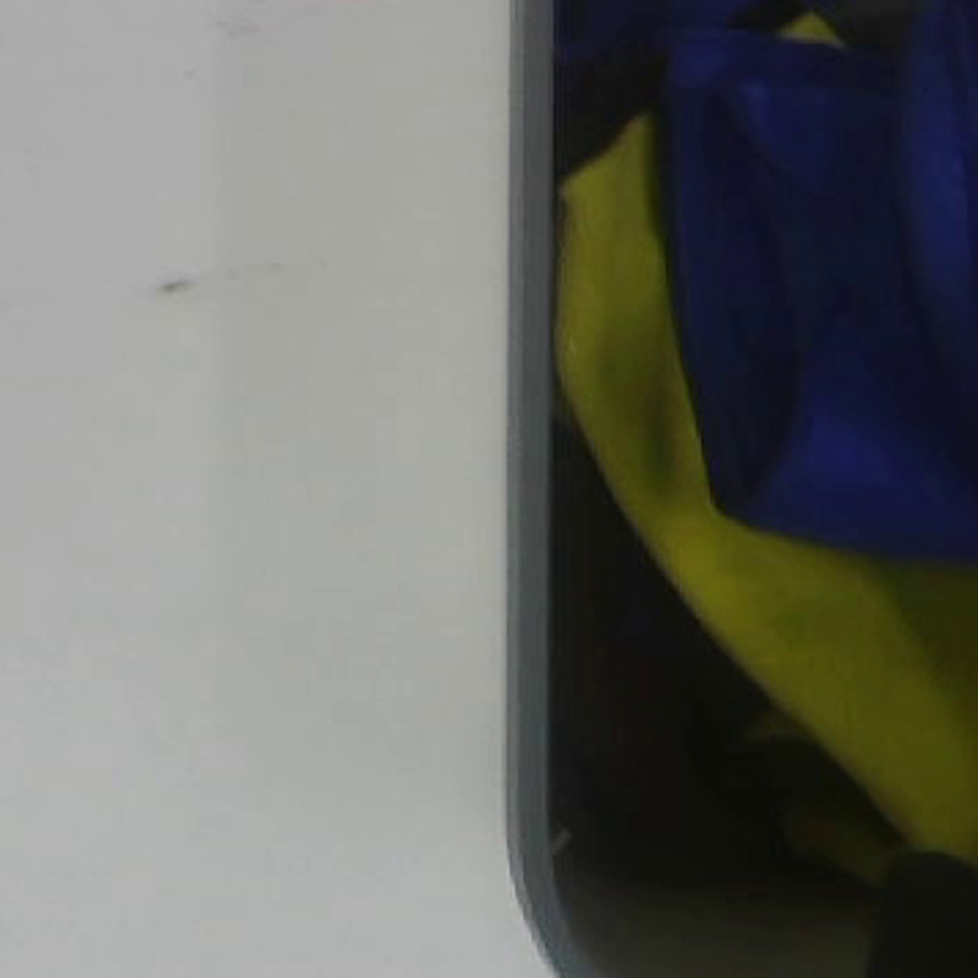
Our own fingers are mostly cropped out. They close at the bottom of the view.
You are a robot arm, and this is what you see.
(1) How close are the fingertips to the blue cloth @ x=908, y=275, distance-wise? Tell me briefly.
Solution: The blue cloth @ x=908, y=275 lies roughly 27.9 centimeters from the fingertips.
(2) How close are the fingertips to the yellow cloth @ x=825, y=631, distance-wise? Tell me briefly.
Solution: The yellow cloth @ x=825, y=631 lies roughly 25.8 centimeters from the fingertips.
